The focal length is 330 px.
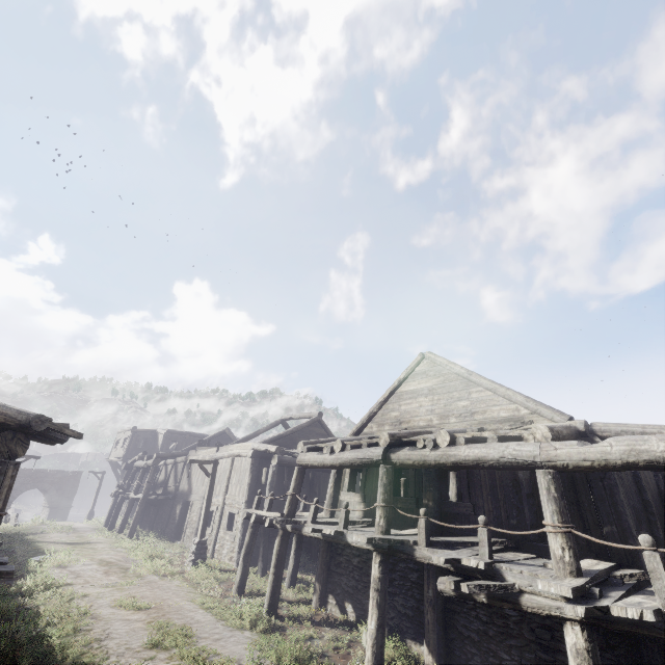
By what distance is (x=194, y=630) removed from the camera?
903 cm

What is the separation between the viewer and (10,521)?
27844 millimetres

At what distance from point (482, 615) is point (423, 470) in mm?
3645

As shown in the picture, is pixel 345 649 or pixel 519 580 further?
pixel 345 649

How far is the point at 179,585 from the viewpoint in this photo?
12.8 metres

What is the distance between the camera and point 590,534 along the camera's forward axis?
7.41 meters

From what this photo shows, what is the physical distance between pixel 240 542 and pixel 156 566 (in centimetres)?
375

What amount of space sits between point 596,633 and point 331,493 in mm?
8620

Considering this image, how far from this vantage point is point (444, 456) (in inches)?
330

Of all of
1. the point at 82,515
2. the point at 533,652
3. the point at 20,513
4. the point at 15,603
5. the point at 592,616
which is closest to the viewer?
the point at 592,616

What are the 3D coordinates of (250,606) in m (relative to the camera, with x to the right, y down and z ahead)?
(-2.80, 9.41, 11.42)

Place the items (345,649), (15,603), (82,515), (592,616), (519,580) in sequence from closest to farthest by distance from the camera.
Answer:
(592,616) < (519,580) < (345,649) < (15,603) < (82,515)

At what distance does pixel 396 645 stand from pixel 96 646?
7365 mm

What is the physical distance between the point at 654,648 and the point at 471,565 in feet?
11.0

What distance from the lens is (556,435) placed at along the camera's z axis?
7.19 metres

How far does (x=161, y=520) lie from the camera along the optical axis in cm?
2420

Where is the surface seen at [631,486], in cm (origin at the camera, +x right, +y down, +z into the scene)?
(763, 394, 849)

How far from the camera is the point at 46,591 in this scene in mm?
11234

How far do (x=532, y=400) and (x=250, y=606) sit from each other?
1148cm

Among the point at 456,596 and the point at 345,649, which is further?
the point at 345,649

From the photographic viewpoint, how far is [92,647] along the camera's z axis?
786 cm

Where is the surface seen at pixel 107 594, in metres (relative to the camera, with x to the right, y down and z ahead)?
(-7.64, 8.91, 11.29)

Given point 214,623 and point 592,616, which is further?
point 214,623
